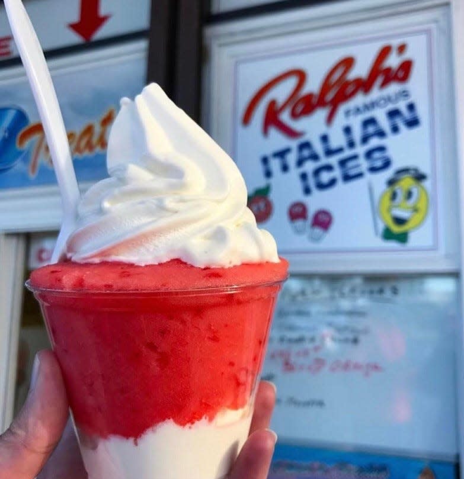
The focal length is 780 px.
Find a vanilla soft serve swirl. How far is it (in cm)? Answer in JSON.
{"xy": [168, 195], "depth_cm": 30.3}
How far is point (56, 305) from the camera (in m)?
0.29
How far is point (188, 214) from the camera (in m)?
0.29
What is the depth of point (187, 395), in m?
0.28
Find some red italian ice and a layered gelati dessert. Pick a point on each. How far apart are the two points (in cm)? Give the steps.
Red italian ice: pixel (156, 339), depth ≈ 27.7 cm
Layered gelati dessert: pixel (163, 304), depth ≈ 27.5 cm
Difference in the image plane ≈ 1.3 cm
Depth difference = 27.7 − 27.5 = 0.2 cm
Straight-line distance = √(difference in the image plane² + depth difference²) = √(1.3² + 0.2²) = 1.3 cm
